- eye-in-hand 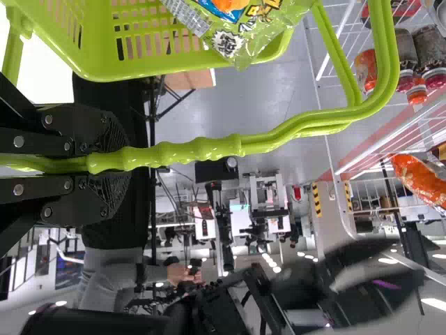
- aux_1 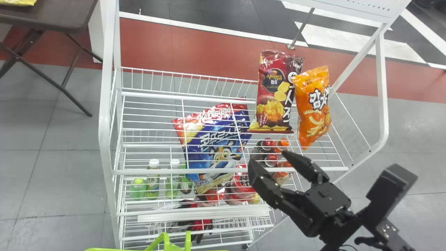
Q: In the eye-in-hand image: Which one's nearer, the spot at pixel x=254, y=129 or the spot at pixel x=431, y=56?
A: The spot at pixel x=431, y=56
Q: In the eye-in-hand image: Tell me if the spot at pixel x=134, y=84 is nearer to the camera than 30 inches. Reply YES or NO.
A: NO
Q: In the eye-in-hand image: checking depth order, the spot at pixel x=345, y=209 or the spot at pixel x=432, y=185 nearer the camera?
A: The spot at pixel x=432, y=185
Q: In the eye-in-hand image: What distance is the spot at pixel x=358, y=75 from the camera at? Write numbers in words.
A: Twenty-six inches
